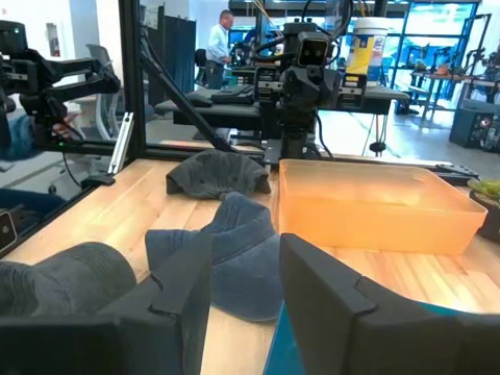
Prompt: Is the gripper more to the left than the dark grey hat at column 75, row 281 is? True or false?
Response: false

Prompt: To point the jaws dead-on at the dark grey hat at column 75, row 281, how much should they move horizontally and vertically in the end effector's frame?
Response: Left 13 centimetres, down 12 centimetres.

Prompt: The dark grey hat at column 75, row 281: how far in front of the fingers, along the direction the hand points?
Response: Roughly 15 centimetres.

